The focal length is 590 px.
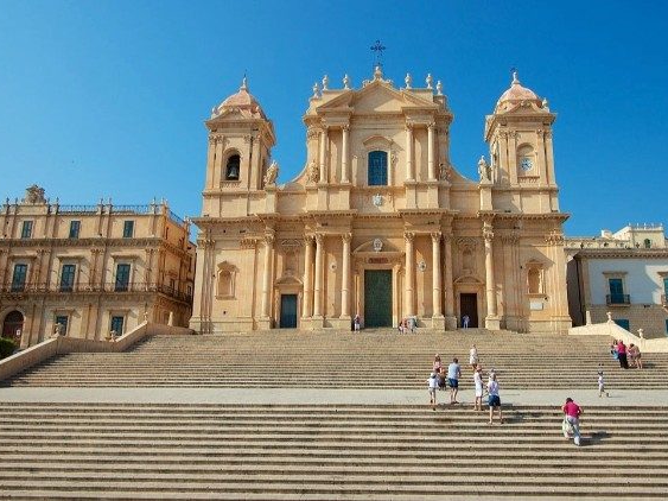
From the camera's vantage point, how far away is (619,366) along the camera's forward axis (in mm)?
20541

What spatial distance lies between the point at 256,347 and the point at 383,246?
10521 mm

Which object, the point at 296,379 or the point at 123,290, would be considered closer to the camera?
the point at 296,379

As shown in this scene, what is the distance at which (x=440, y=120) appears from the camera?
3522 centimetres

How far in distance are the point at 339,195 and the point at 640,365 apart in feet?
61.0

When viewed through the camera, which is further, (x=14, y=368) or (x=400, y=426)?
(x=14, y=368)

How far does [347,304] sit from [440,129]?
1219cm

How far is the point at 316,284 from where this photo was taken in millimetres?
32618

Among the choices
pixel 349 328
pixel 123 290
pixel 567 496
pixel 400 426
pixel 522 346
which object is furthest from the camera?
pixel 123 290

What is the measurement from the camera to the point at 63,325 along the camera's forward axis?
39461mm

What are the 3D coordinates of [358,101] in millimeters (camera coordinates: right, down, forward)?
(1533, -9045, 35510)

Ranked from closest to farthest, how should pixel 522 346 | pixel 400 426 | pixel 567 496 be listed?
pixel 567 496
pixel 400 426
pixel 522 346

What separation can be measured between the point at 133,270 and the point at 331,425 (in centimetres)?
3013

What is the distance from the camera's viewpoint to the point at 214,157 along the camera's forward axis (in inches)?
1444

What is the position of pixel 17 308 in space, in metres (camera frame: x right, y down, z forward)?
(-20.81, 3.79, 40.16)

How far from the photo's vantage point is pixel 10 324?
40064 mm

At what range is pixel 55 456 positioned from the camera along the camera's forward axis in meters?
12.5

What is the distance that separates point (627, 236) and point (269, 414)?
190 ft

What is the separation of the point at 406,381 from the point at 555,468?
8691 mm

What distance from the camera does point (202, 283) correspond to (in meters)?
34.5

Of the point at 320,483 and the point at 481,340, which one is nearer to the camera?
the point at 320,483

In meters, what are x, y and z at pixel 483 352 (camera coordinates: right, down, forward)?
(6.00, 4.06, 23.10)

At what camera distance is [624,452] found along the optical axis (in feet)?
37.7
